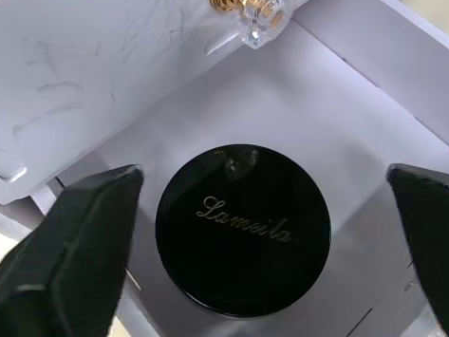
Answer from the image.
Q: What's the minimum gripper opening that fits around the black compact located at (243,232)?
(1) 2.0 inches
(2) 3.8 inches
(3) 1.0 inches
A: 1
